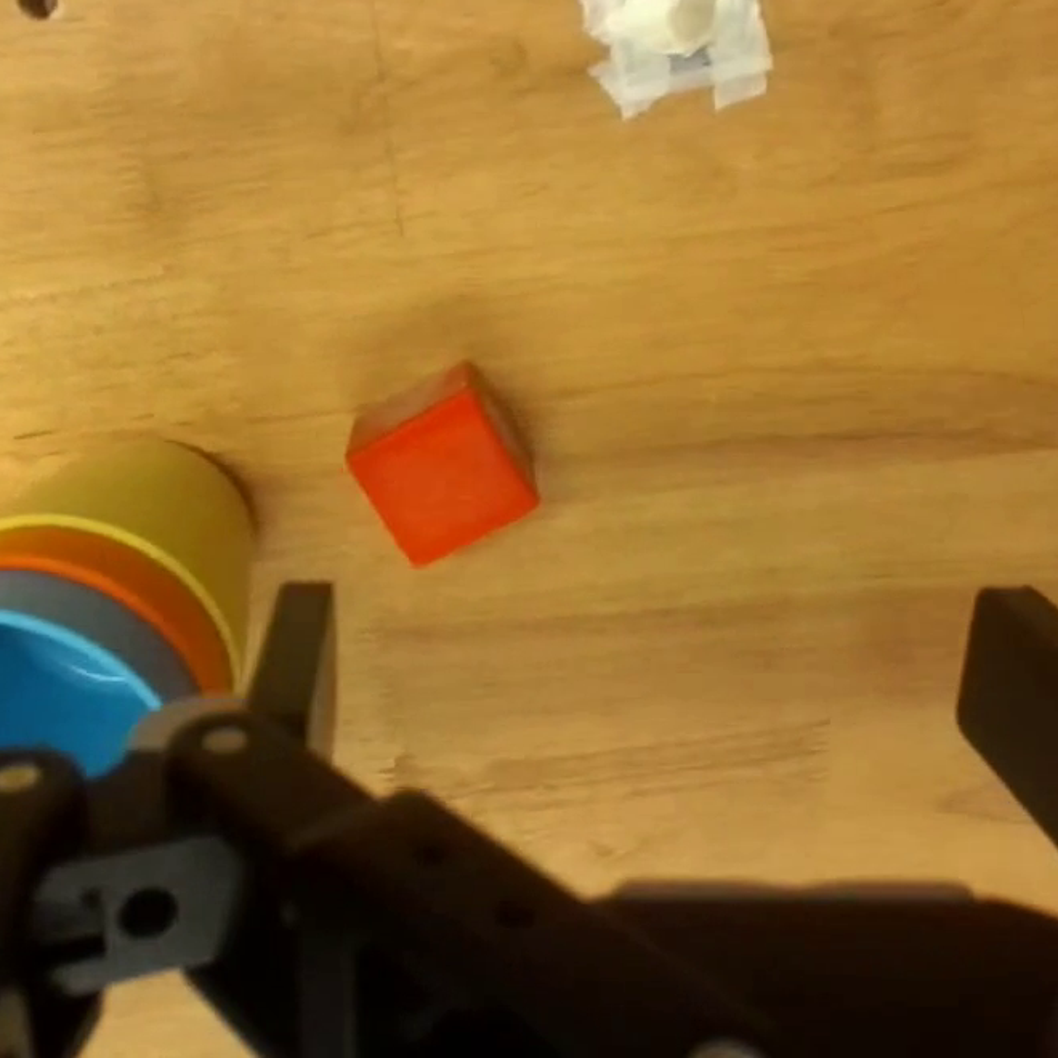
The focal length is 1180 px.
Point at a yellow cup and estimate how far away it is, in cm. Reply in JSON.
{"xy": [145, 494], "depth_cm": 27.7}
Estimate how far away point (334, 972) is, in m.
0.097
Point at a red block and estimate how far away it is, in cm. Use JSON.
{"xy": [438, 451], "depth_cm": 29.1}
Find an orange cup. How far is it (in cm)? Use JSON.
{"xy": [74, 555], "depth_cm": 23.4}
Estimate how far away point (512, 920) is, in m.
0.084
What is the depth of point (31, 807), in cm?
10.3
